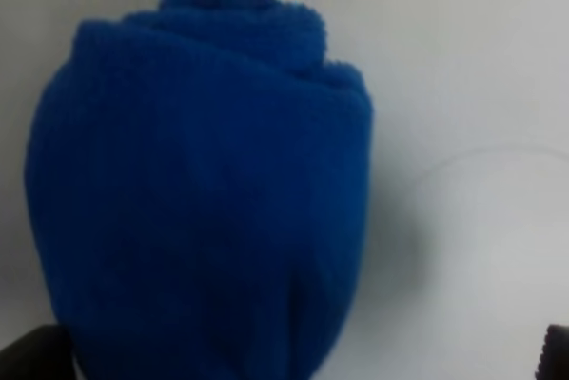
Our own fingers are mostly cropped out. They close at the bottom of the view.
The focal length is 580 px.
[INFO] the cloth near (196, 171) separation from fingertips: 2 inches
